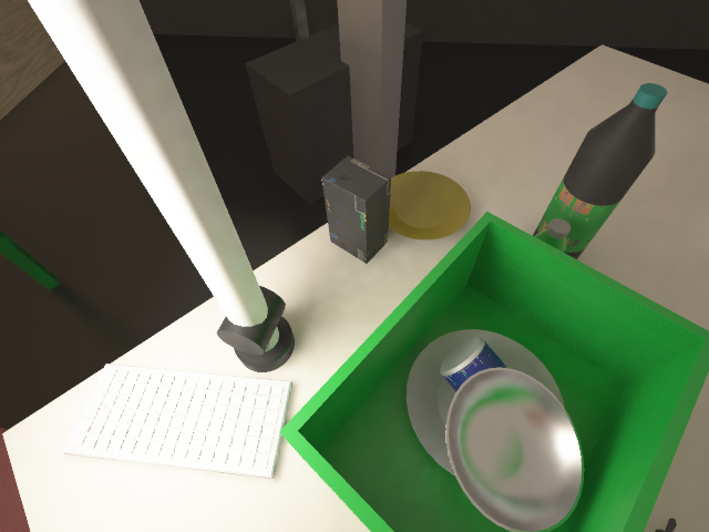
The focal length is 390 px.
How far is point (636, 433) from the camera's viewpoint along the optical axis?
43.5 cm

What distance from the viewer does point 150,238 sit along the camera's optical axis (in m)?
1.871

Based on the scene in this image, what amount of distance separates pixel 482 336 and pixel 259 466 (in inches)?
14.66

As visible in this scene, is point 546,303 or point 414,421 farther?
point 546,303

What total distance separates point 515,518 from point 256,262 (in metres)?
1.522

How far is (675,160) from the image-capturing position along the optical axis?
84.8cm

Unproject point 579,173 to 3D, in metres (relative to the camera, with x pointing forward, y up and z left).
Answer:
(0.561, 0.135, -0.328)

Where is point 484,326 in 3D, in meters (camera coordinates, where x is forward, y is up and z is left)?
(0.633, -0.099, -0.214)

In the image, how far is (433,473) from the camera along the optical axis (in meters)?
0.514

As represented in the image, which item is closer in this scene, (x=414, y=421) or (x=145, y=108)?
(x=145, y=108)

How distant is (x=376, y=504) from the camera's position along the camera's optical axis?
1.627ft

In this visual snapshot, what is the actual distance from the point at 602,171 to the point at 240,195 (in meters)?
1.775

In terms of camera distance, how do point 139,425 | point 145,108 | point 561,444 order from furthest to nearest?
point 139,425
point 561,444
point 145,108

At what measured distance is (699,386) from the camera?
404 mm

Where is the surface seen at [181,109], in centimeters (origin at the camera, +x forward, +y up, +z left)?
(28.1, 11.4, 12.6)

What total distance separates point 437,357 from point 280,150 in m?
1.521

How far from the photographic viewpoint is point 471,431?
1.503 feet

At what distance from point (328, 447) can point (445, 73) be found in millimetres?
2689

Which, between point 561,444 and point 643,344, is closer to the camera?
point 561,444

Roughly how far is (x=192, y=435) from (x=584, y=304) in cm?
57.1

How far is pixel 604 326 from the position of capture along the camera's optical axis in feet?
1.717

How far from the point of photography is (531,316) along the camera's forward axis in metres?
0.616

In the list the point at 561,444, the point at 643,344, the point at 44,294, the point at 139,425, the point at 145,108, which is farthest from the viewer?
the point at 44,294
